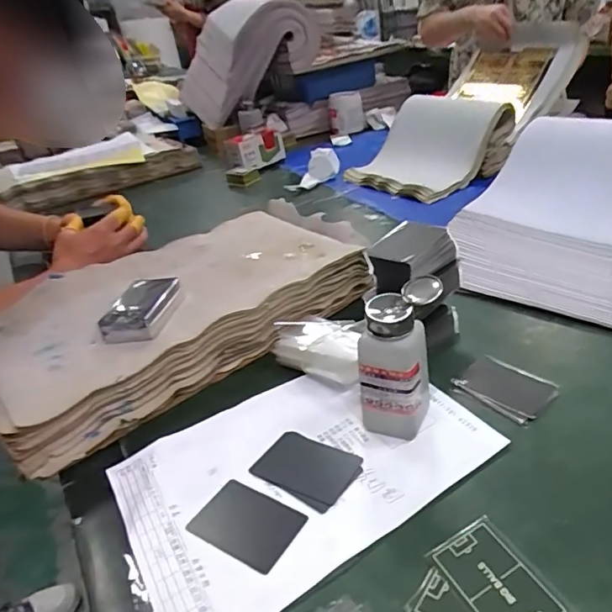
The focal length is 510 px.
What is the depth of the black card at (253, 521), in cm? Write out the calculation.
Edge pixels: (208, 501), (288, 547)
Real size ≈ 7.3 cm
Size in the image = √((288 - 208)² + (547 - 501)²) = 92 px
Depth = focal length × real size / size in the image = 510 × 7.3 / 92 = 40.5 cm
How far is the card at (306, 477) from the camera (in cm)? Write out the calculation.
Edge pixels: (270, 446), (346, 489)
Real size ≈ 7.7 cm
Size in the image = √((346 - 270)² + (489 - 446)²) = 87 px
Depth = focal length × real size / size in the image = 510 × 7.7 / 87 = 45.1 cm
